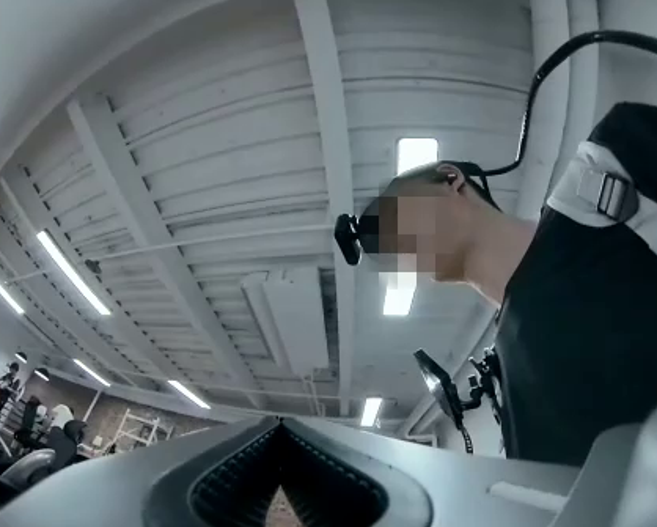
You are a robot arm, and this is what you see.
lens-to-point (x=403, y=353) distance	308 cm
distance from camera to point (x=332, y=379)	366 cm
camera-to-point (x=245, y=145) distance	163 cm
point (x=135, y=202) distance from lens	160 cm
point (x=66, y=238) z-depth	198 cm
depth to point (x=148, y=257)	184 cm
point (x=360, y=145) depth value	166 cm
